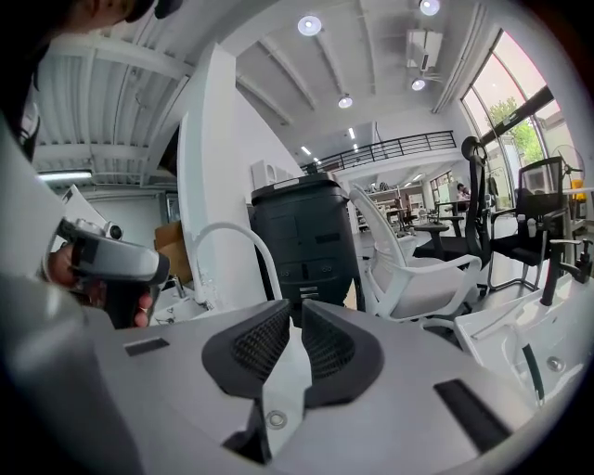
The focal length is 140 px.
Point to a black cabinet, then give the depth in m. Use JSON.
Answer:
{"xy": [306, 241], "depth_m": 0.704}

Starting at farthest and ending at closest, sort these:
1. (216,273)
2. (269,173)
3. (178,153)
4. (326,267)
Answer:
1. (269,173)
2. (178,153)
3. (326,267)
4. (216,273)

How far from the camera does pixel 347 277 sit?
0.70 meters

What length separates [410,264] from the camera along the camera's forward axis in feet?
2.41

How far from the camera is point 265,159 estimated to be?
2.46 m

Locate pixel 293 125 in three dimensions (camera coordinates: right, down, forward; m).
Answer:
(-0.142, -4.171, 4.604)

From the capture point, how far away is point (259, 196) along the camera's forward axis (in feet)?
2.29

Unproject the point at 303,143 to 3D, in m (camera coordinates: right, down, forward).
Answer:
(0.268, -3.750, 5.194)

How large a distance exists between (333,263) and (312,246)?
0.14 m

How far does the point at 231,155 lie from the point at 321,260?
2.421ft

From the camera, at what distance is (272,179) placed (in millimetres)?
2135

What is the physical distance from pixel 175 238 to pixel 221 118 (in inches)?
50.85

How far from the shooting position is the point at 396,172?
4.32m

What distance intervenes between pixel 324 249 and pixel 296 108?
18.650 feet

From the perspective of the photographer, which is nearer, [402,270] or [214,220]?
[402,270]

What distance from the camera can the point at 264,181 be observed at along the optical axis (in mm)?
2008

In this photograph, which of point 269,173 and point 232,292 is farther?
point 269,173

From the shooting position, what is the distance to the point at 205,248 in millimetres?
560
